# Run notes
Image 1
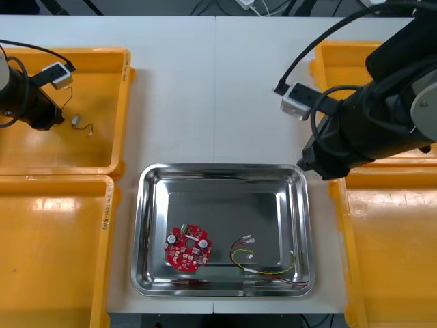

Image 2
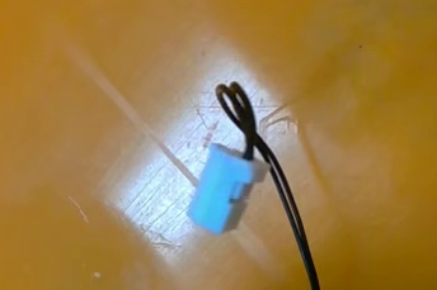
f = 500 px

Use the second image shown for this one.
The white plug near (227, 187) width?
1.0cm, roughly.

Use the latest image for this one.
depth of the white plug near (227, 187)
9.9cm from the camera.

